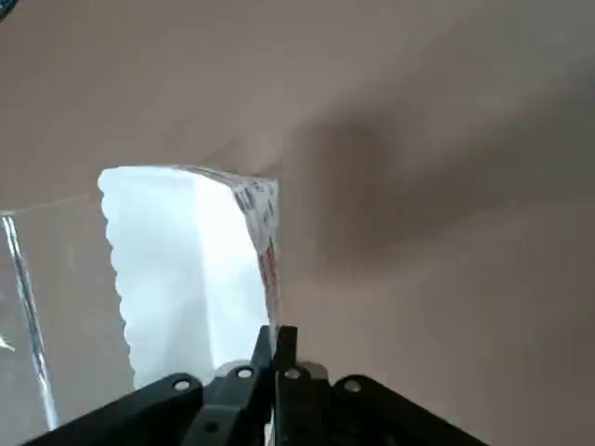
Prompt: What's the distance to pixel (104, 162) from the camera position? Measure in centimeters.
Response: 34.4 cm.

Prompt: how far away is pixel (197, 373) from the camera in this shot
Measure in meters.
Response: 0.185 m.

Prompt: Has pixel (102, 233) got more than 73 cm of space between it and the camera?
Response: No.

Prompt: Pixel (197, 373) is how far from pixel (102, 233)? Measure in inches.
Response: 9.0 in.

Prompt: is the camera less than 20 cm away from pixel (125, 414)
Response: Yes.

